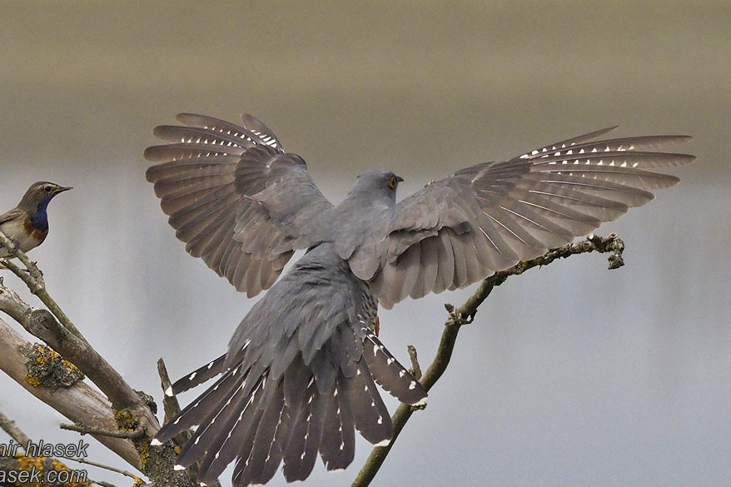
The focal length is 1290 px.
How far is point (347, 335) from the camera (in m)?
1.150
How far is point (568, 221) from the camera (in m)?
1.184
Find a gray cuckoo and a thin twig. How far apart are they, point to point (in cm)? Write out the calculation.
Gray cuckoo: at (353, 275), depth ≈ 122.2 cm
Thin twig: at (12, 249), depth ≈ 100.7 cm
Difference across the image ≈ 27.3 cm
Depth difference = 122.2 - 100.7 = 21.5 cm
Straight-line distance = sqrt(difference across the image^2 + depth difference^2) = sqrt(27.3^2 + 21.5^2) = 34.7 cm
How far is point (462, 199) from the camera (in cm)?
122.2
